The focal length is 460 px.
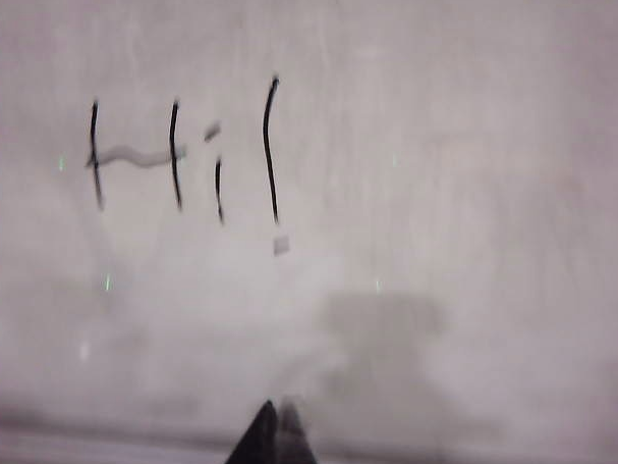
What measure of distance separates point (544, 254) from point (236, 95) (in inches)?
8.32

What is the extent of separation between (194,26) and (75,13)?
0.07 m

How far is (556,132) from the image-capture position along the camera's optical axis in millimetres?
257

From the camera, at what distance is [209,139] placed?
0.29 metres

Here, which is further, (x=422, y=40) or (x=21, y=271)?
(x=21, y=271)

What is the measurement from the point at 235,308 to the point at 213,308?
0.02 metres

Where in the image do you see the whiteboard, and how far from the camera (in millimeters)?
[445,191], 279 millimeters

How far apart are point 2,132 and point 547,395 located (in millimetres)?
412

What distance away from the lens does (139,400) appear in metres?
0.38

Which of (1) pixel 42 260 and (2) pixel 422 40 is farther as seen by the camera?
(1) pixel 42 260

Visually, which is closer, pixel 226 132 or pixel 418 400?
pixel 226 132

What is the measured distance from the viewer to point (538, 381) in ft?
1.05

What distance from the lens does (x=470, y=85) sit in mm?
255

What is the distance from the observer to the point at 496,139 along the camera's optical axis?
0.26 m

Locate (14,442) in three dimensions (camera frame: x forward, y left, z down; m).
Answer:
(0.419, 0.263, 0.188)

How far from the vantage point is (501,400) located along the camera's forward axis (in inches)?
12.99

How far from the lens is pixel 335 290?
1.039 ft

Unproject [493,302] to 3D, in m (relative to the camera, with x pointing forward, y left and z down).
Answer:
(0.302, -0.120, 0.046)
